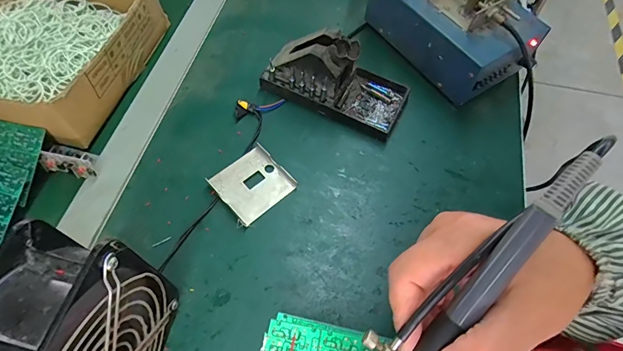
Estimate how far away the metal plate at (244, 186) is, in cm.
38.5
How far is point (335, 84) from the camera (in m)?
0.386
